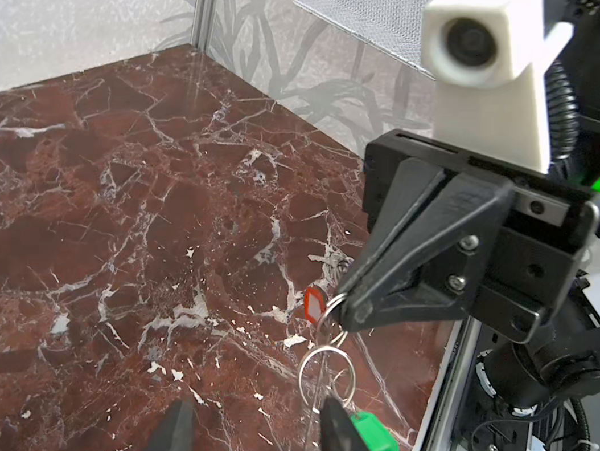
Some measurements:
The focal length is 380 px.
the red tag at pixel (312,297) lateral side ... right
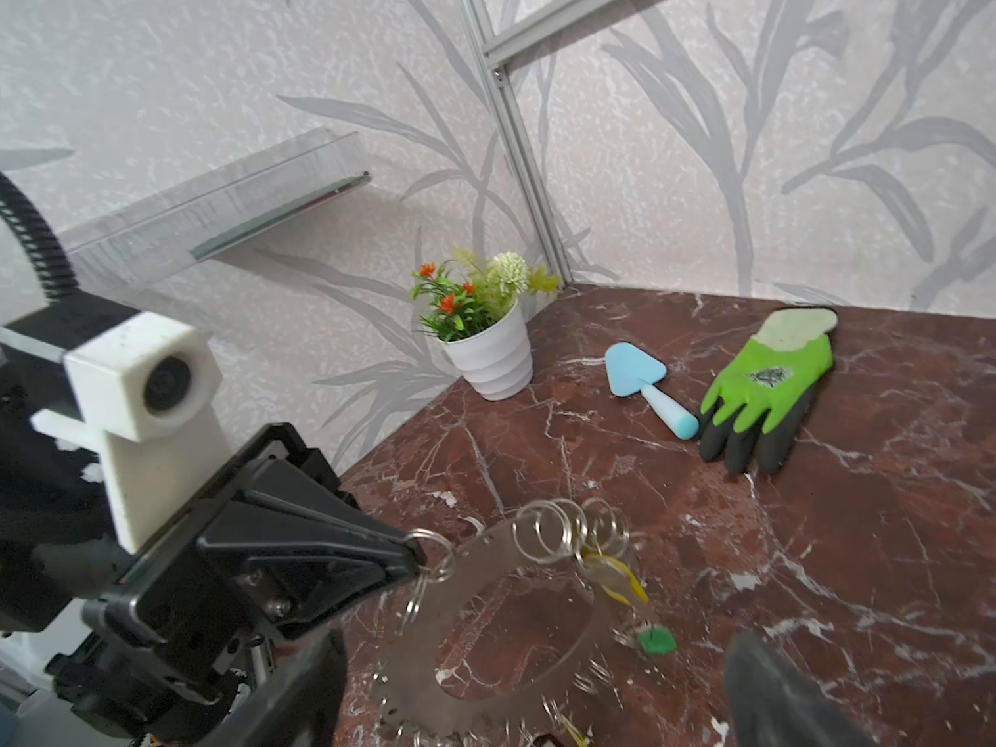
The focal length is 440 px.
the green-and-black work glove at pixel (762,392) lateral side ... right
